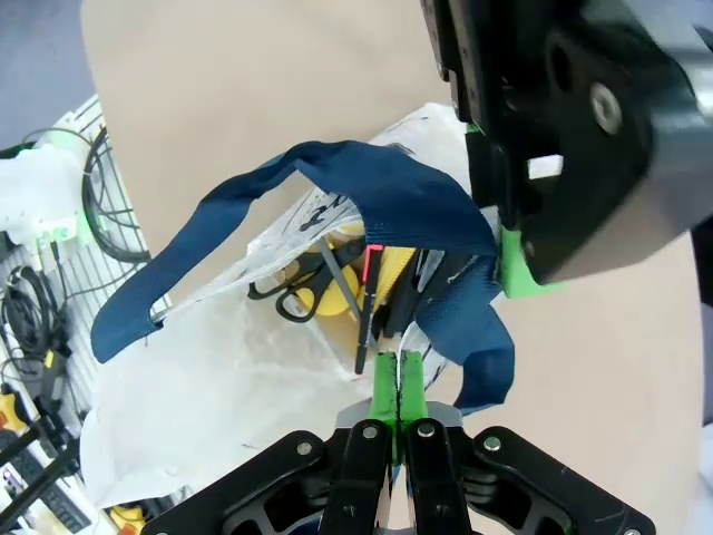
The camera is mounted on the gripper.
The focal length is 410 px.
If you measured straight from the spot at (334, 97) to the spot at (686, 420) with a ruler, what would you get in mm? A rough figure will do. Tell me briefly. Answer: 427 mm or so.
From where this photo was taken, how far away is the spot at (48, 207) in mm? A rough figure will do. Tell me briefly. Answer: Maybe 499 mm.
In this picture, how far from the camera is the spot at (165, 216) in mm? A rough figure will do. Tell me briefly. Answer: That's 372 mm.
What distance is the spot at (85, 339) from the camera at in mm? A rough figure will do. Tell me briefly. Answer: I'd say 613 mm.
what depth is the spot at (334, 97) at
Use mm. A rough figure will do. Tell me briefly. Answer: Around 283 mm.
Who's farther from the camera here, the spot at (275, 31) or the spot at (80, 274)? Tell me briefly. Answer: That would be the spot at (80, 274).
Find the depth of the spot at (686, 420). Use mm. A rough figure will do. Tell me briefly. Answer: It's 272 mm away.
